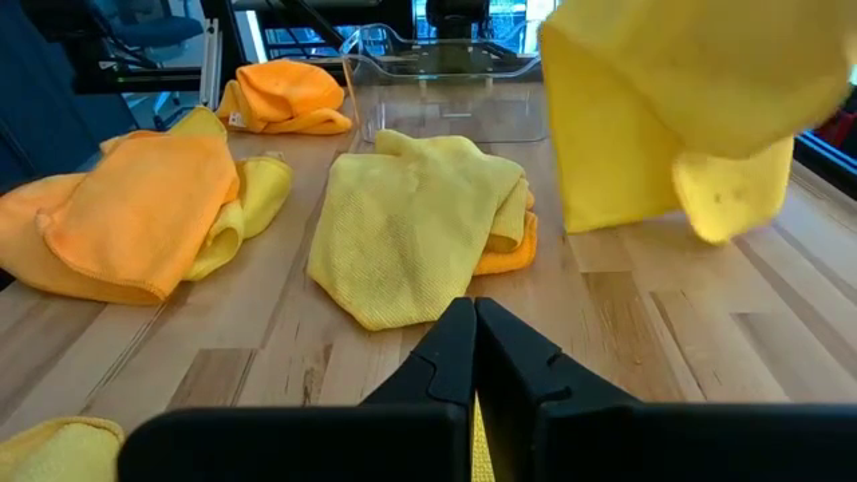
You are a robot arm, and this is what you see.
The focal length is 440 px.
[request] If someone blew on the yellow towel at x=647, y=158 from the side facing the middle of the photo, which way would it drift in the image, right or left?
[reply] right
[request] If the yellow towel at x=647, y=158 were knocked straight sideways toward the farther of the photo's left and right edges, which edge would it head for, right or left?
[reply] left
